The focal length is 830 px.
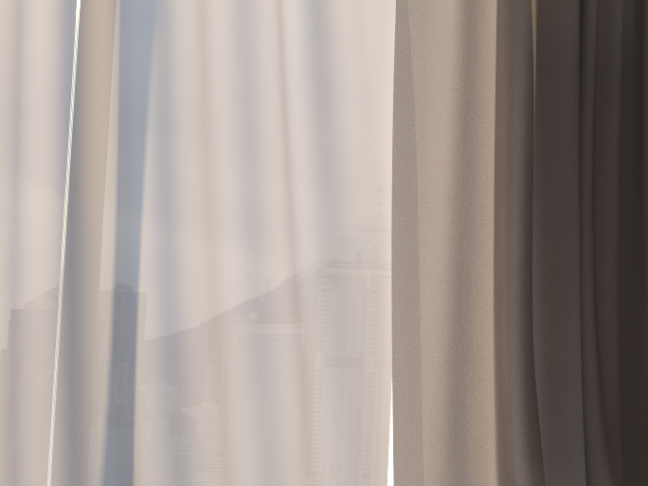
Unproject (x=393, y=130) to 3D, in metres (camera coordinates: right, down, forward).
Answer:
(0.16, -0.25, 1.84)

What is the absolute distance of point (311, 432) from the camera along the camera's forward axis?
5.88ft

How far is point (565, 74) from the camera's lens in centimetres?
196

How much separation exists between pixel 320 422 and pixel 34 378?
58 centimetres

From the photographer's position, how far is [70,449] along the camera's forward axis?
5.27ft

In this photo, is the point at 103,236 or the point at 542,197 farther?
the point at 542,197

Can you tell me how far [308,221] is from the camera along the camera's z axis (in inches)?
71.8

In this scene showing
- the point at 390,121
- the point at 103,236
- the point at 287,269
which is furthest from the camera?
the point at 390,121

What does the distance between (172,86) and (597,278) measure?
1078 millimetres

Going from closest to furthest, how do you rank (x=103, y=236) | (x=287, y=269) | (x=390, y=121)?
(x=103, y=236)
(x=287, y=269)
(x=390, y=121)

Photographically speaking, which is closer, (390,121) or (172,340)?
(172,340)

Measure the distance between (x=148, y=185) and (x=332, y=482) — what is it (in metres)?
0.74

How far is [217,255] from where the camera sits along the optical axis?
5.63 feet

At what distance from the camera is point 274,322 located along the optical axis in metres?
1.73

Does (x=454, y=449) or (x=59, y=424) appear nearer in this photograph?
(x=59, y=424)

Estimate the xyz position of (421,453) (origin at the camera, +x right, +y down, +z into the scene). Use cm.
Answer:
(22, 47, 184)

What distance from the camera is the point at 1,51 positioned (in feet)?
5.02

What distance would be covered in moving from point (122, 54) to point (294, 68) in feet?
1.17

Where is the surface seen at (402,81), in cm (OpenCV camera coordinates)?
(18, -36, 185)

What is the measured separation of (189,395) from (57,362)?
0.83 ft

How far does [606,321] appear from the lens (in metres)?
1.96

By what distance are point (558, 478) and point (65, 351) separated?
3.60 feet

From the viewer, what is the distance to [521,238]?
183 centimetres
